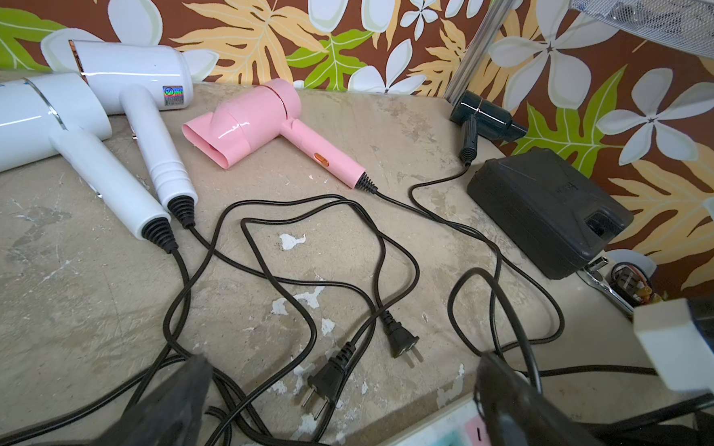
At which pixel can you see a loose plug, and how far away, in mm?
(329,378), 221 mm

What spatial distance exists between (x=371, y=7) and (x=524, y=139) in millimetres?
450

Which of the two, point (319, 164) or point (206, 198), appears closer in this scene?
point (206, 198)

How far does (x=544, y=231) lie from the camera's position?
1.300ft

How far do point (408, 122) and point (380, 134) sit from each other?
0.331ft

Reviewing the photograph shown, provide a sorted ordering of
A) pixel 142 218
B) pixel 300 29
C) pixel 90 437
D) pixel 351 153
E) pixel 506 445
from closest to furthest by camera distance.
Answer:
pixel 506 445 < pixel 90 437 < pixel 142 218 < pixel 351 153 < pixel 300 29

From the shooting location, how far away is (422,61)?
2.233ft

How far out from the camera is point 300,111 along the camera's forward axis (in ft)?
1.328

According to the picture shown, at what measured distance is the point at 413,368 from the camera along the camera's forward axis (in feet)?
0.876

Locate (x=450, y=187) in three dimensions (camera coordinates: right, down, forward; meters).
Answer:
(0.161, -0.058, 0.480)

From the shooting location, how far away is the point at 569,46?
56.6 cm

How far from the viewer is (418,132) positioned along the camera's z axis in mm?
576

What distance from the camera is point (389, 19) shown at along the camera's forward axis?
56.4 cm

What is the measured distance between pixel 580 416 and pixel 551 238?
0.646ft

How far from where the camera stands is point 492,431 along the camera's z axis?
0.294ft

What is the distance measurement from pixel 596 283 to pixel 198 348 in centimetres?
53.6

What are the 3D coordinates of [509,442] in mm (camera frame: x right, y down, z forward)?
(45, 61, 84)

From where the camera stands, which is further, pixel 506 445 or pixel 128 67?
pixel 128 67
